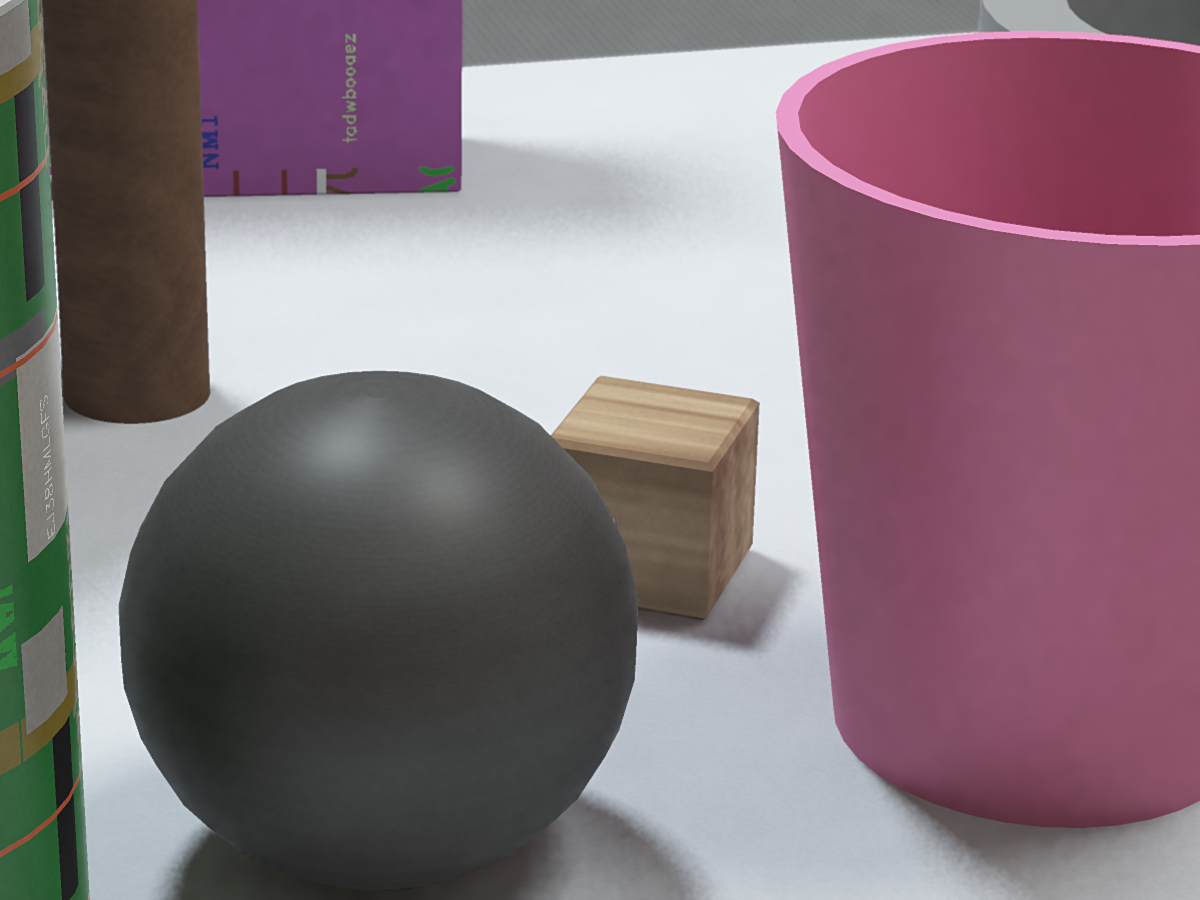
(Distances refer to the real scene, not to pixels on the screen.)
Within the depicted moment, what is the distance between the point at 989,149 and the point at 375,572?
0.131 meters

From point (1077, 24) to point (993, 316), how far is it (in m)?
0.224

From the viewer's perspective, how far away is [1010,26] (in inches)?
23.38

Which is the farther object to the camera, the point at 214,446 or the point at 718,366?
the point at 718,366

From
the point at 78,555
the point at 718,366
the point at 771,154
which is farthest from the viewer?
the point at 771,154

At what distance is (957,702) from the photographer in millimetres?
419

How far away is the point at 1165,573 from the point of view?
404 mm

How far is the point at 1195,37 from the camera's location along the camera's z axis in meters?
0.649

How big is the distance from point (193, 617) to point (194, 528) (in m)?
0.011

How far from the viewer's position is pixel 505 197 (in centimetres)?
64.0

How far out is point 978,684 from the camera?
0.416 metres

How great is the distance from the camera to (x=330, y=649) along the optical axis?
1.212 ft

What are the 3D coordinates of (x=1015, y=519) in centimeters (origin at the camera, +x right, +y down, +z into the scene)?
(5.3, 0.9, 40.0)

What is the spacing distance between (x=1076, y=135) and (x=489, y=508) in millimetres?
124

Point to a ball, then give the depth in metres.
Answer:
(378, 630), 0.369 metres

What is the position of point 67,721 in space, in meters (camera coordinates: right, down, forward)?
(-0.062, 0.031, 0.362)

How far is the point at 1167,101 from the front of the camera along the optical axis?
0.448 meters

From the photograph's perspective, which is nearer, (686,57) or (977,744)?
(977,744)
